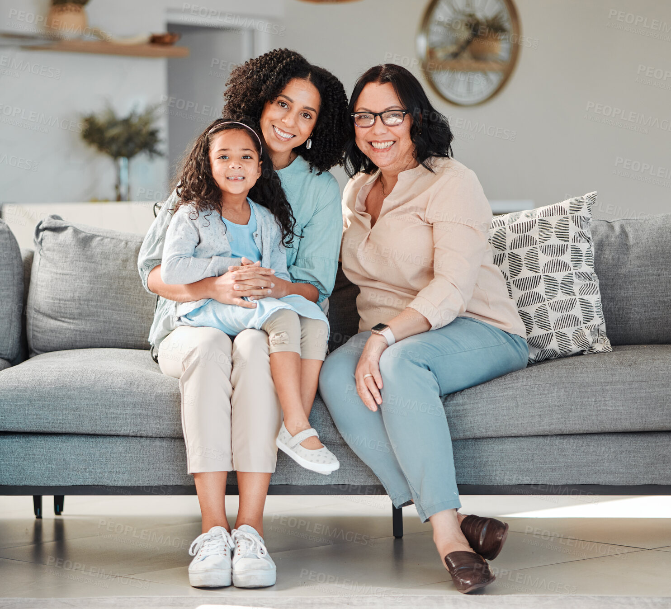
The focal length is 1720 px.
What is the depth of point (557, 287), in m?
3.953
